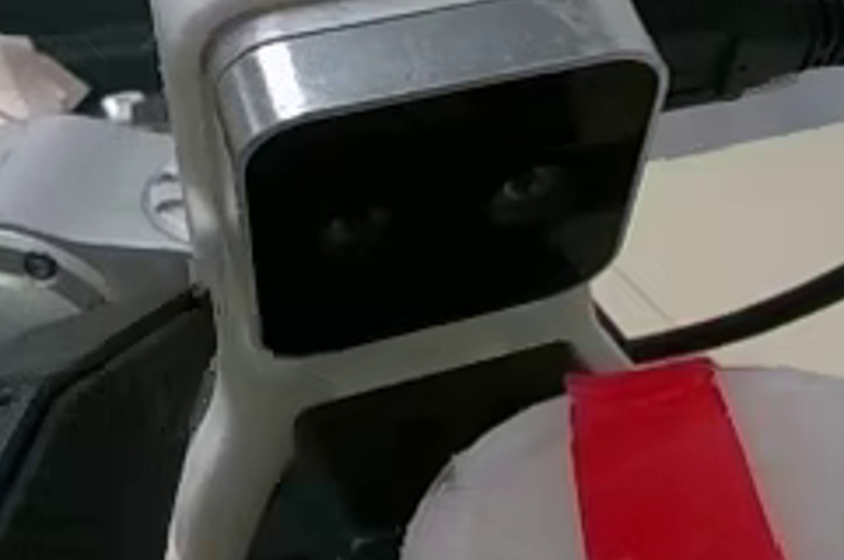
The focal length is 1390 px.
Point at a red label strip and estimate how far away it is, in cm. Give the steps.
Position in the image: (681, 544)
Edges: (578, 511), (755, 485)
Span in the image = sqrt((755 - 578)**2 + (511 - 485)**2) = 179 px
Actual span ~ 1.2 cm
Depth = focal length * actual span / span in the image = 1390 * 1.2 / 179 = 9.3 cm
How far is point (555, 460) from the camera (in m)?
0.10
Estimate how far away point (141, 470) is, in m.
0.09
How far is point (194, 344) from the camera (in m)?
0.09
